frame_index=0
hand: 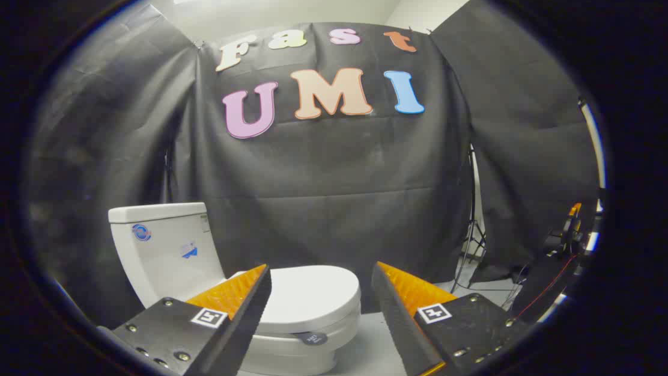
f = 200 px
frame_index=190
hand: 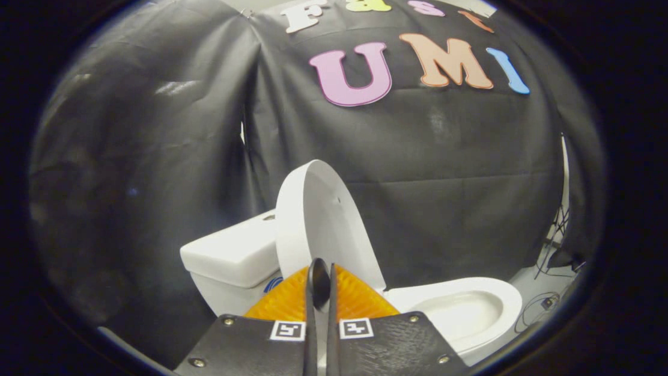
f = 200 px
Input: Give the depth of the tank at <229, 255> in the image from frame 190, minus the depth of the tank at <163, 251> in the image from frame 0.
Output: -6.6 inches
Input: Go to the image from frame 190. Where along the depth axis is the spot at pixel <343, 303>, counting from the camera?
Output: about 3.4 inches
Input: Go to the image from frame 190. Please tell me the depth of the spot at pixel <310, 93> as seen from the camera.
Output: about 26.3 inches
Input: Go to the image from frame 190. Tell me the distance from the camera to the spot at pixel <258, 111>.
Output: about 24.0 inches
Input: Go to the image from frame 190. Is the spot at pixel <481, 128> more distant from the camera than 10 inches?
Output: yes
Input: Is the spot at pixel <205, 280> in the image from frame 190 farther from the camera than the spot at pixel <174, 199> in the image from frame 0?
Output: no
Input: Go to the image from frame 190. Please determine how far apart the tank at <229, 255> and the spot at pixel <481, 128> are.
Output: about 31.0 inches
